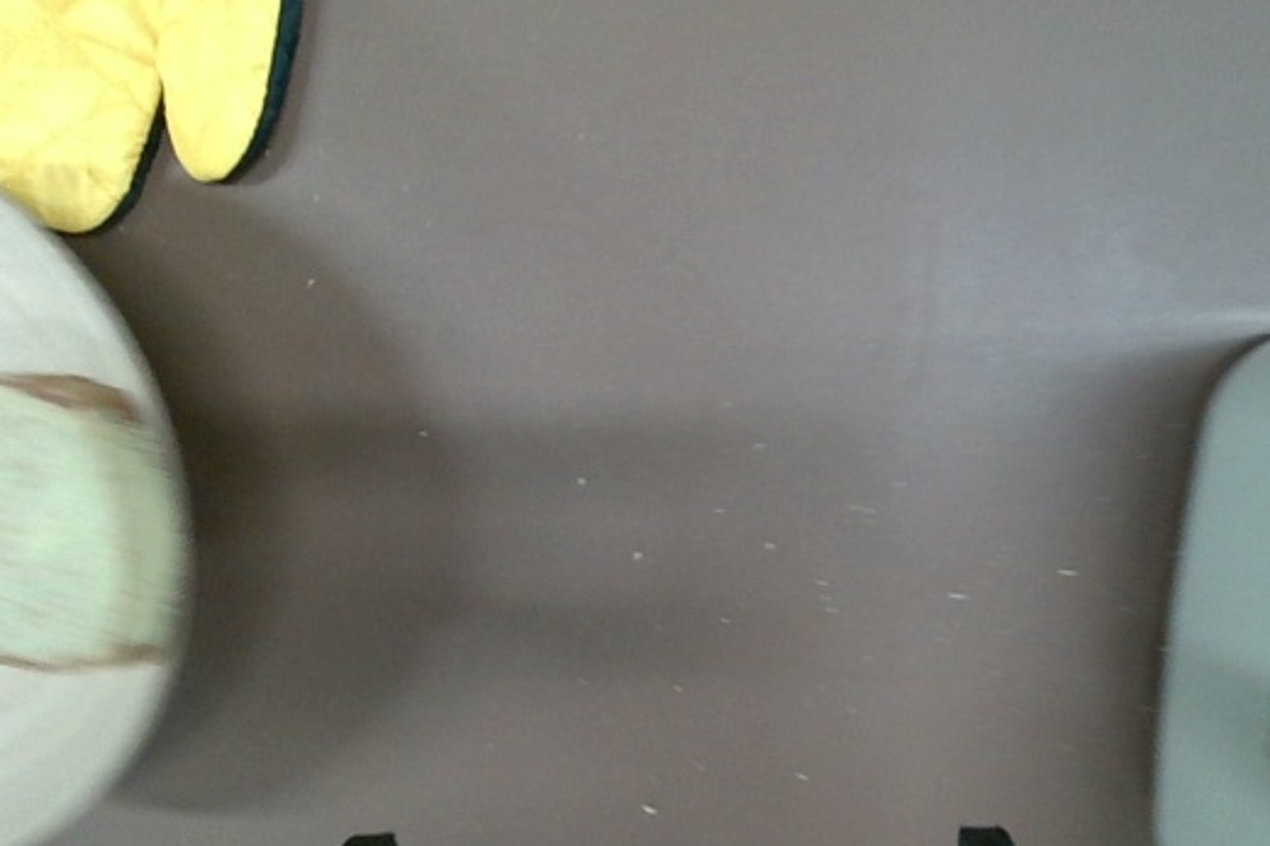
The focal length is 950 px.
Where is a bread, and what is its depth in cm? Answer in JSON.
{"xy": [67, 488], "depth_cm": 43.3}
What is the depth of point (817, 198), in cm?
39.9
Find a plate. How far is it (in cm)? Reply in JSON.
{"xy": [45, 737], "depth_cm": 45.0}
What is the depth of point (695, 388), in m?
0.415
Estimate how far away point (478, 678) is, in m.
0.443
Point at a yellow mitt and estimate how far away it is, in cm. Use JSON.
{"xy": [93, 18], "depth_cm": 40.6}
